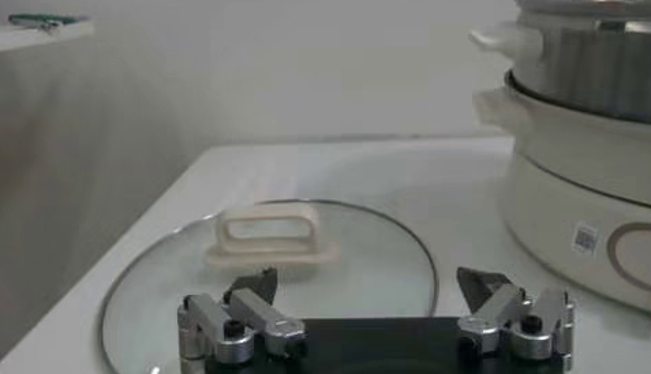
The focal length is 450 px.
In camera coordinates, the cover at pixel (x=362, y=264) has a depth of 41.1 cm.
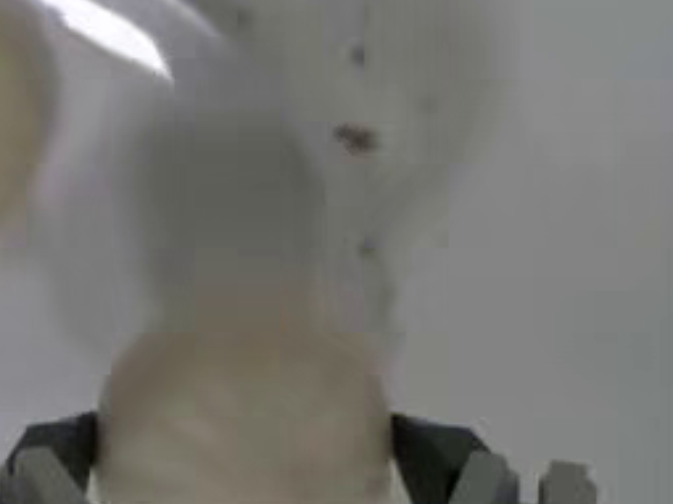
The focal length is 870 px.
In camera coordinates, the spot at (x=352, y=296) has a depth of 33.2 cm.
